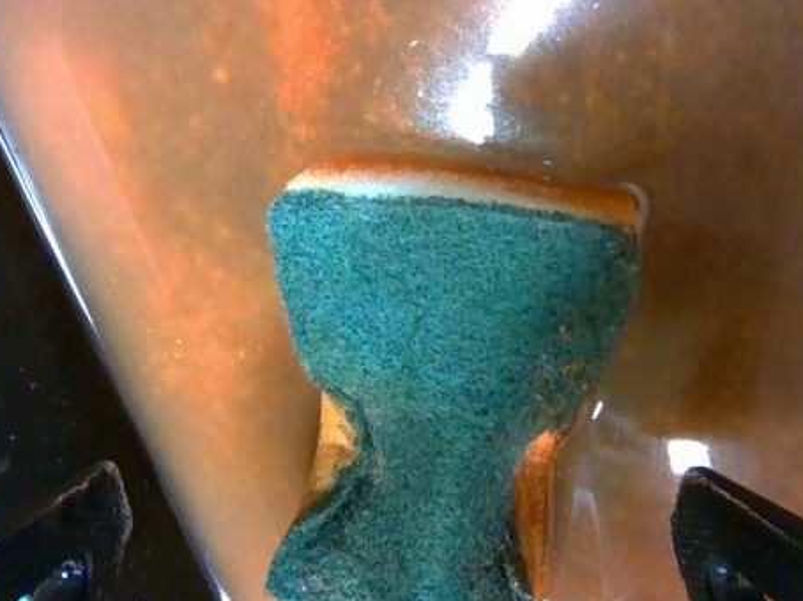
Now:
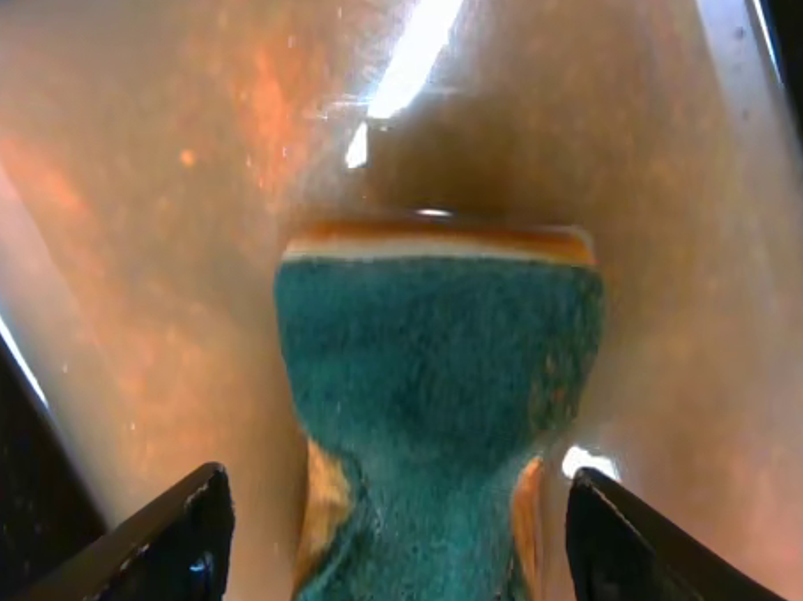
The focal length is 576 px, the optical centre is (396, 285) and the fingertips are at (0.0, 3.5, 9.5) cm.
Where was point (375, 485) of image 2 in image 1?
[378, 434]
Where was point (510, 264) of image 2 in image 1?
[527, 215]
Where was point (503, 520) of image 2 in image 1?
[503, 491]
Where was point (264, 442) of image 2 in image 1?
[289, 372]
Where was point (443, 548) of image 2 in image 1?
[430, 512]
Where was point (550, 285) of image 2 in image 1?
[571, 243]
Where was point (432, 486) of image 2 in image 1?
[425, 446]
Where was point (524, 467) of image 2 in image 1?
[532, 440]
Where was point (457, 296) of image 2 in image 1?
[461, 245]
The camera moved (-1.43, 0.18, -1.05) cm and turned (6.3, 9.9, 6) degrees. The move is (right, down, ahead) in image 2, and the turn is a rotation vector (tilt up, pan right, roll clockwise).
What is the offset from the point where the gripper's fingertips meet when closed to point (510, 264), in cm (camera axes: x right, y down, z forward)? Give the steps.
In image 1: (527, 215)
Lens distortion: small
Corrected for the turn = (527, 215) rotated by (-6.3, -9.9, -6) degrees = (420, 272)
Disparity in x = 420 - 510 = -90 px
Pixels from centre = 420 - 396 = 24 px
Depth = (focal length · move right - pixels from centre · move ahead) / disparity = (576 · (-1.43) - 24 · (-1.05)) / (-90) = (-823.68 - (-25.2)) / (-90) = -798.48 / (-90) = 8.9 cm
Right of the camera = (x - centre x) · depth / focal length = (510 - 396) · 8.9 / 576 = 1.8 cm
Down from the camera = (y - centre y) · depth / focal length = (264 - 285) · 8.9 / 576 = -0.3 cm
Offset = (right, down, depth) - fingertips = (1.8, -0.3, 8.9) - (0.0, 3.5, 9.5) = (1.8, -3.8, -0.6) cm
Is that point where the fingertips would close? no
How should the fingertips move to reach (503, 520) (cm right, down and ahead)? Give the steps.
In image 1: (503, 491)
Lens distortion: small
Corrected for the turn = (503, 491) rotated by (-6.3, -9.9, -6) degrees = (430, 553)
Disparity in x = 430 - 503 = -73 px
Pixels from centre = 430 - 396 = 34 px
Depth = (focal length · move right - pixels from centre · move ahead) / disparity = (576 · (-1.43) - 34 · (-1.05)) / (-73) = (-823.68 - (-35.7)) / (-73) = -787.98 / (-73) = 10.8 cm
Right of the camera = (x - centre x) · depth / focal length = (503 - 396) · 10.8 / 576 = 2.0 cm
Down from the camera = (y - centre y) · depth / focal length = (520 - 285) · 10.8 / 576 = 4.4 cm
Offset = (right, down, depth) - fingertips = (2.0, 4.4, 10.8) - (0.0, 3.5, 9.5) = (2.0, 0.9, 1.3) cm
Is that point where the fingertips would close? maybe
